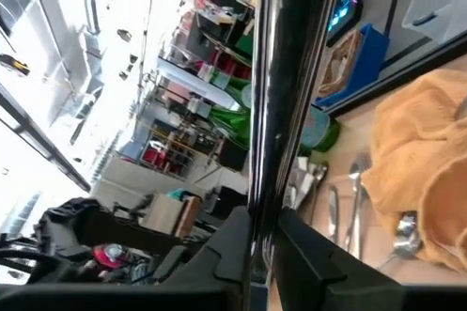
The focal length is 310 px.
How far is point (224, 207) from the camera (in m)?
2.63
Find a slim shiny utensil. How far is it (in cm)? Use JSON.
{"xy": [408, 241], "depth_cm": 34.4}
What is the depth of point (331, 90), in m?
2.46
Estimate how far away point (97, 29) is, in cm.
426.6
